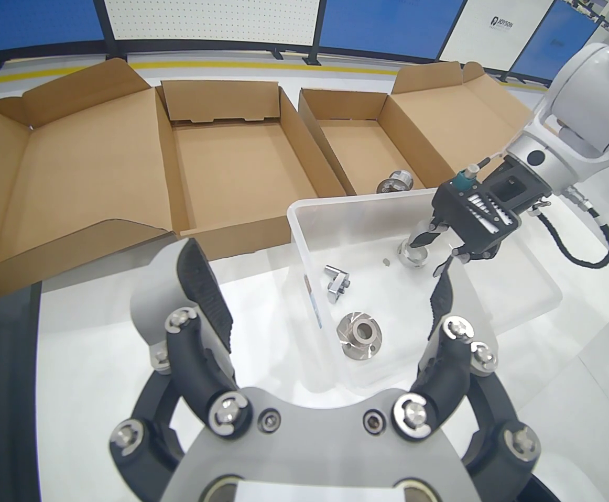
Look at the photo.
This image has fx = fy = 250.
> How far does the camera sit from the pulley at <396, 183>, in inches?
16.1 in.
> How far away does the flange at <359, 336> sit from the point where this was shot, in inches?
11.8 in.
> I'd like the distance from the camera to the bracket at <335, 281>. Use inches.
13.2 in.
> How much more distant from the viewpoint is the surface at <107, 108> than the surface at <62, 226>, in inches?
3.9 in.
